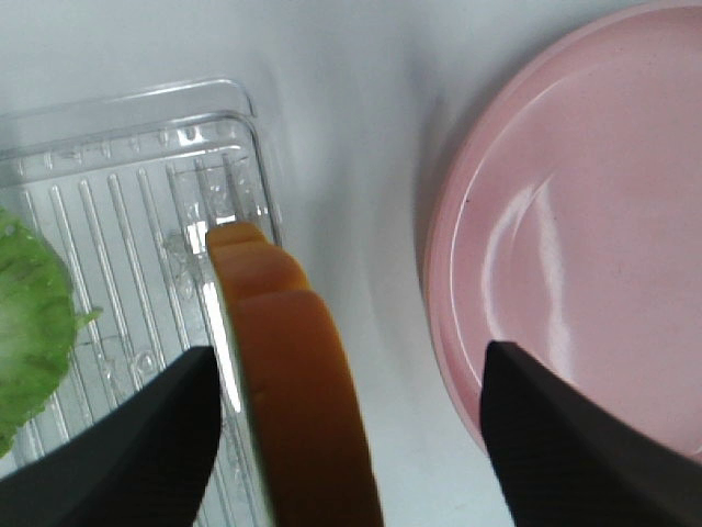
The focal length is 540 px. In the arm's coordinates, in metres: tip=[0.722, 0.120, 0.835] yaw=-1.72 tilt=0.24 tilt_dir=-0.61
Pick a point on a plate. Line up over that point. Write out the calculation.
Plate: at (564, 253)
Spot straight below the gripper: (348, 382)
Offset right in the image ≈ 0.104 m
Offset up in the image ≈ 0.012 m
Image right, in the arm's axes = (cos(yaw), sin(yaw)) = (cos(-1.72), sin(-1.72)) = (-0.149, -0.989)
Image up, in the arm's axes = (-sin(yaw), cos(yaw)) = (0.989, -0.149)
Move = offset right · image right + offset up · image up = 0.104 · (-0.149, -0.989) + 0.012 · (0.989, -0.149) = (-0.004, -0.105) m
Target = tip + move = (0.722, 0.120) + (-0.004, -0.105) = (0.718, 0.015) m
Length of the move = √((-0.004)² + (-0.105)²) = 0.105 m
Lined up before the move (within 0.02 m)? 0.105 ≥ 0.02, so no
